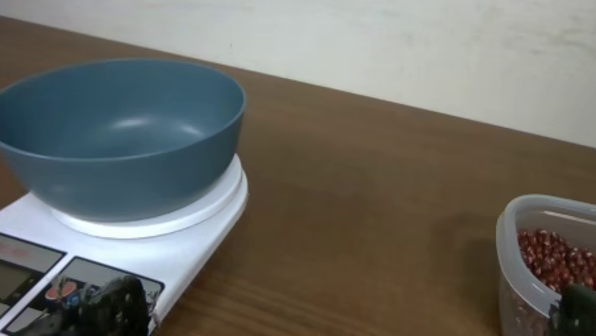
- As seen from the wrist camera, should the white scale located at (33, 249) be pushed left or right so that it lines up with the gripper?
- right
- How should the gripper move laterally to line up with the bowl located at (112, 132): to the right or to the left?
- left
- Looking from the bowl located at (112, 132) in the image, is the white scale located at (33, 249) up or down?
- down
- Would a 60 cm advance of the gripper leave its fingertips short of the spot where they're even with the bowl located at (112, 132)? Answer yes or no.
- no
